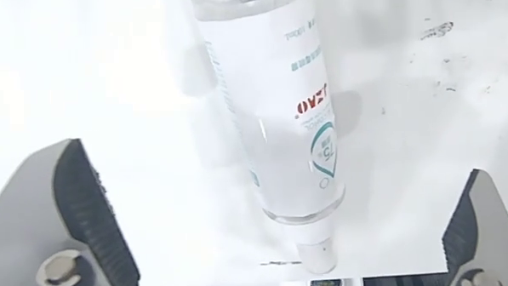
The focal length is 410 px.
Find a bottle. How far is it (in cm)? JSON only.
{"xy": [256, 16], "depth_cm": 12.1}
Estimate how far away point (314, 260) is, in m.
0.202
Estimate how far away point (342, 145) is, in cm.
19.2
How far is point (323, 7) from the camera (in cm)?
15.5
